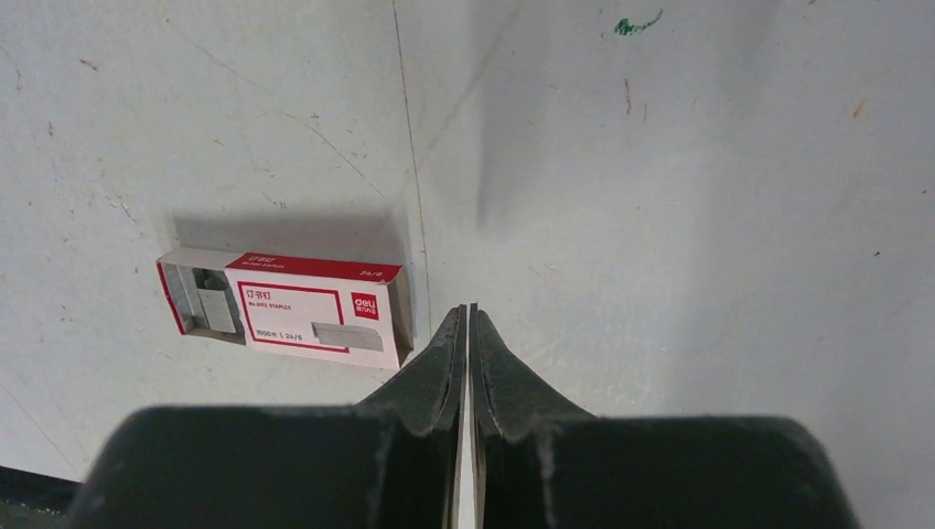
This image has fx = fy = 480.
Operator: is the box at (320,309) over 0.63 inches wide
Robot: Yes.
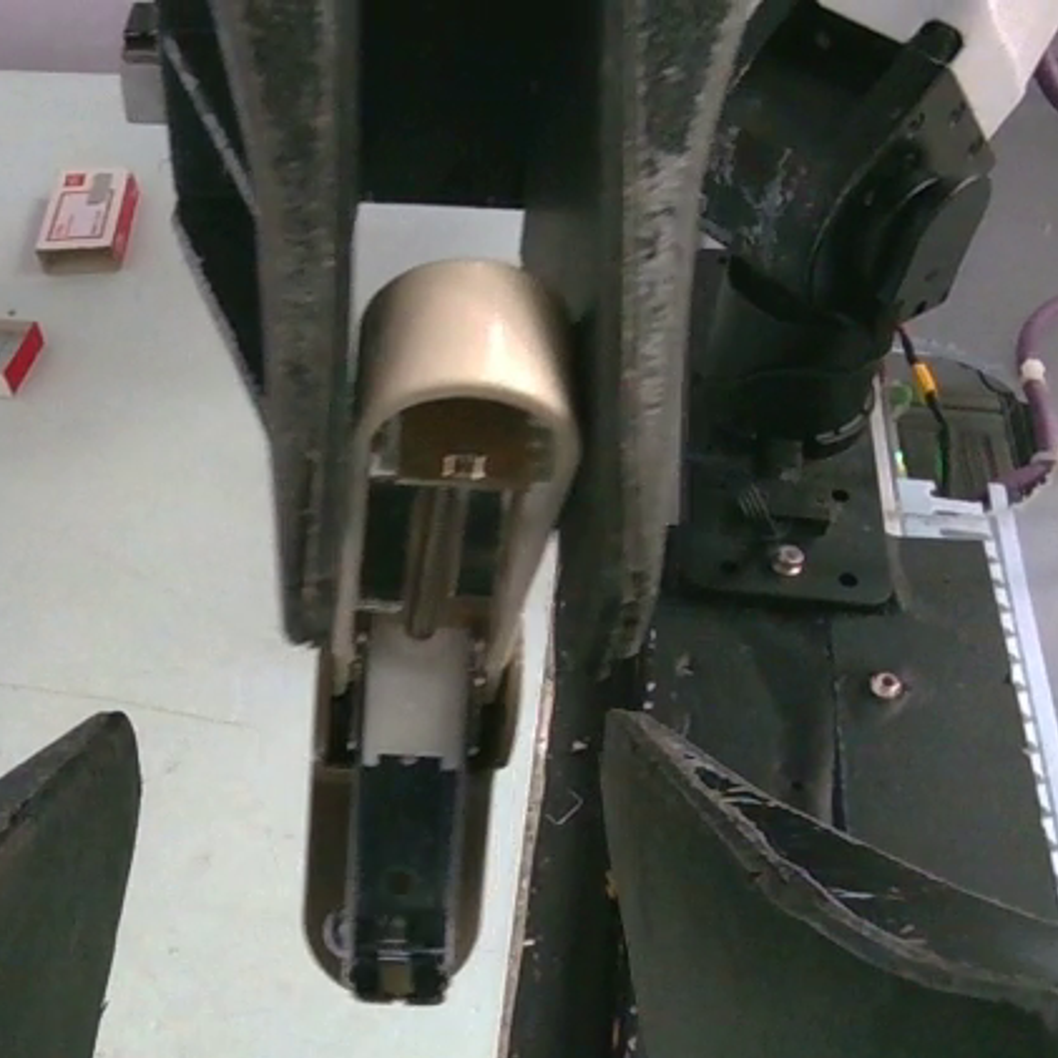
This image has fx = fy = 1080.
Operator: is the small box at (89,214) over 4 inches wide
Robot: No.
